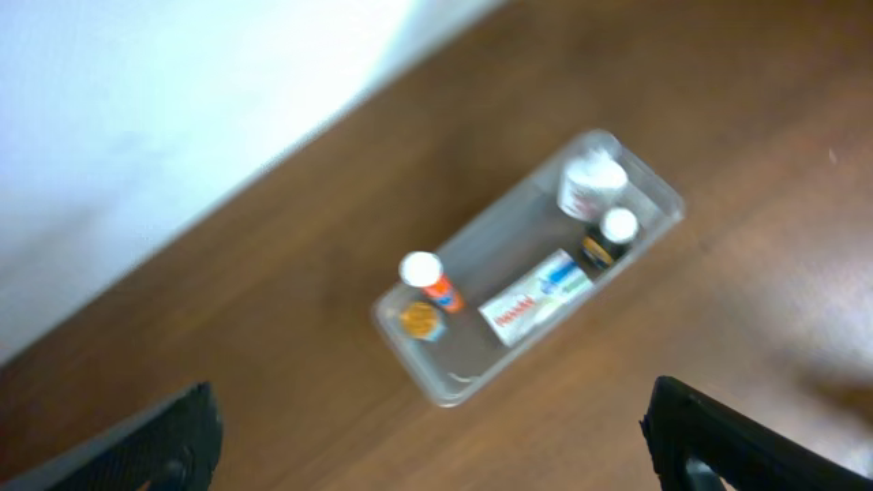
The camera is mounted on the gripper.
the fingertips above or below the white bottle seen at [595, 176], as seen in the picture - Below
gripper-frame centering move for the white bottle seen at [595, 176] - Right: 16.4 cm; down: 6.6 cm
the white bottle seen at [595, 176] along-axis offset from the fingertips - 37.6 cm
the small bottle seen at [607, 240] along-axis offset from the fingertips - 33.4 cm
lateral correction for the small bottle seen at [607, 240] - Right
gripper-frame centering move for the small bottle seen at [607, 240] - Right: 17.2 cm; down: 12.0 cm
